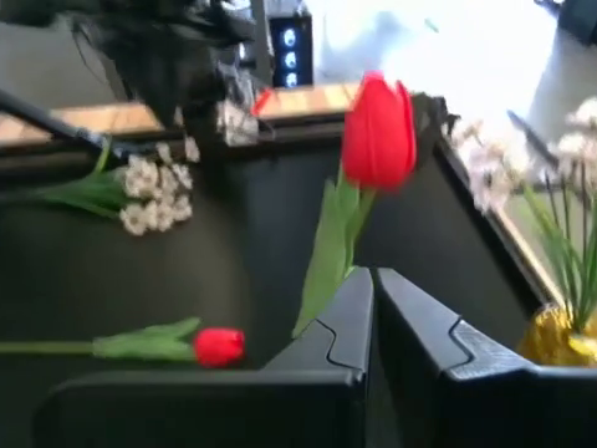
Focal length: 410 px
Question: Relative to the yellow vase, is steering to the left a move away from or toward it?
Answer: Away from

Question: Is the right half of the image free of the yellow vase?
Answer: No

